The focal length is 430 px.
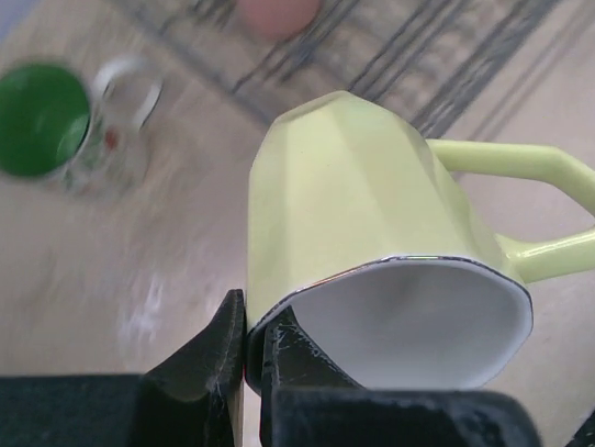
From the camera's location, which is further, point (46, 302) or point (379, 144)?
point (46, 302)

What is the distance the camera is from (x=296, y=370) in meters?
0.080

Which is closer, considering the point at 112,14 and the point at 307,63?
the point at 307,63

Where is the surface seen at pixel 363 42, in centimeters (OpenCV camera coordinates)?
(6.7, -18.4, 43.6)

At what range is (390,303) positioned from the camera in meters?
0.158

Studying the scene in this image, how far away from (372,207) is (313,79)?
34.2 centimetres

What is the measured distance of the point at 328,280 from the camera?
0.106 metres

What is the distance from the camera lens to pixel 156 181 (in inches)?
17.05

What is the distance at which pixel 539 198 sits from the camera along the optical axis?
401 millimetres

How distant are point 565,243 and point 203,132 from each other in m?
0.367

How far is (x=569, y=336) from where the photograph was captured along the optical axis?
1.247 feet

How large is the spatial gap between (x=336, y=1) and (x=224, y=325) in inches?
16.90

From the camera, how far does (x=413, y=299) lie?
0.156 meters

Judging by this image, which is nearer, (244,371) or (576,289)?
(244,371)

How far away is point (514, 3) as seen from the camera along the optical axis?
42.9 cm

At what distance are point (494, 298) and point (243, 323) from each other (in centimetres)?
7.7

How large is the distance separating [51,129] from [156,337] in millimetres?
230

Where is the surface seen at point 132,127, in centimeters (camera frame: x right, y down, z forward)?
(-16.0, -9.2, 40.7)

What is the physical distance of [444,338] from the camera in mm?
150

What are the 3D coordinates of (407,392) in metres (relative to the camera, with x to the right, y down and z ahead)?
(0.009, 0.013, 0.033)

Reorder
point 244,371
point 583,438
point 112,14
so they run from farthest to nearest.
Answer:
point 112,14 → point 583,438 → point 244,371

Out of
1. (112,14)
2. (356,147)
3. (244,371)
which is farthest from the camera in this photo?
(112,14)

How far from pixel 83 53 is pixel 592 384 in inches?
23.60
